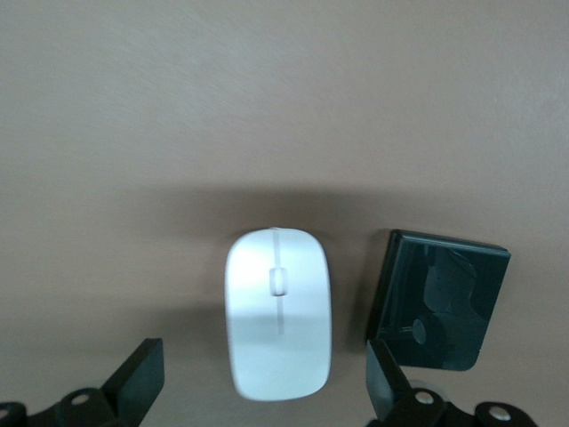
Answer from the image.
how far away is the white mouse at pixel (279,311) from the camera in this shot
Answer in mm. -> 196 millimeters
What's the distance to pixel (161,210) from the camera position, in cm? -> 19.8 centimeters
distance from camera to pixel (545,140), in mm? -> 211 millimeters
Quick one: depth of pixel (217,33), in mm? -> 180 millimeters
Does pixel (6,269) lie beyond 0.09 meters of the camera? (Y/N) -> Y
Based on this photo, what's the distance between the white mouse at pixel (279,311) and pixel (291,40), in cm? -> 14.9 centimeters
